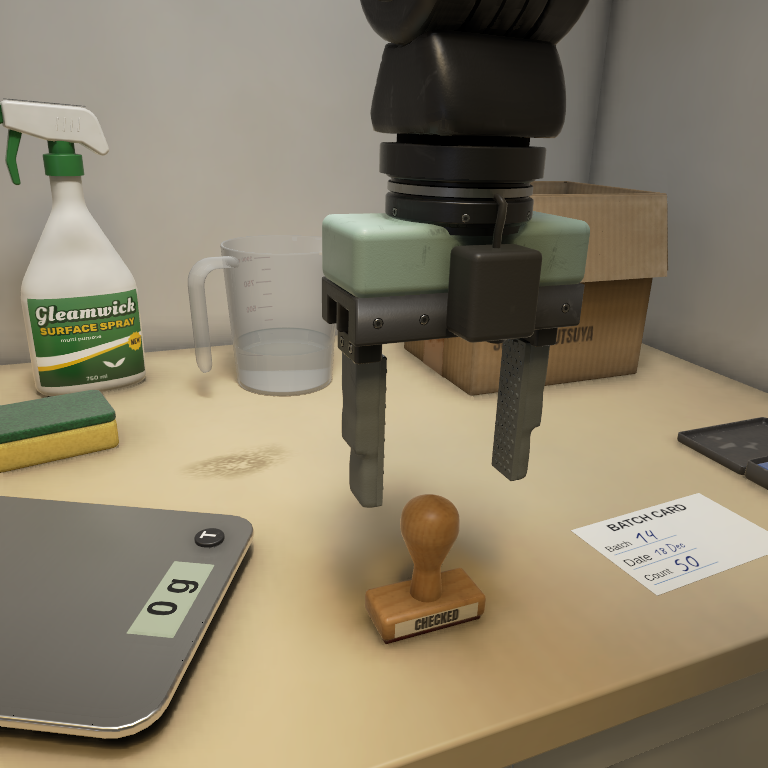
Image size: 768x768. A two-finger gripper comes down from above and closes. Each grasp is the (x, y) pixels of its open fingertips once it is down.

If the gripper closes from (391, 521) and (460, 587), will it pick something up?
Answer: Yes

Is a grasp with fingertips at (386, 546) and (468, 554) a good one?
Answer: Yes

